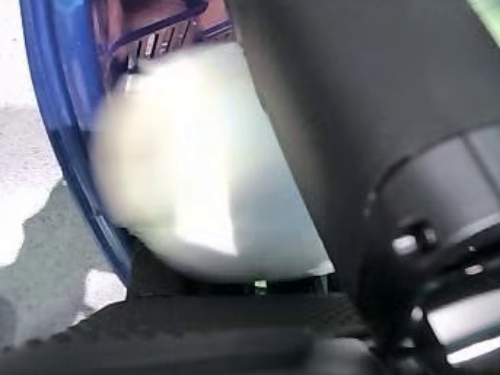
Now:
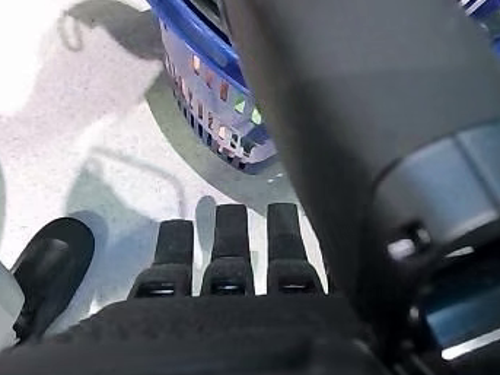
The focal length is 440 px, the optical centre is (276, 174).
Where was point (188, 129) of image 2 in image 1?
hidden
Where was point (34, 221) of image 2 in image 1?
out of view
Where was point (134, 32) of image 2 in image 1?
hidden
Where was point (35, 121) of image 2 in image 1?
out of view
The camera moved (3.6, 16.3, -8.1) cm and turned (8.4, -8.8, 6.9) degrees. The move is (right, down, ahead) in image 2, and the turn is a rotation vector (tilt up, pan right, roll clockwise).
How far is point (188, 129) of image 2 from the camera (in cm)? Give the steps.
Match in image 1: hidden, so can't triangulate
Depth ≈ 56.2 cm
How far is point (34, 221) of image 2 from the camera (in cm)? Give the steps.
Match in image 1: out of view, so can't triangulate
Depth ≈ 49.0 cm
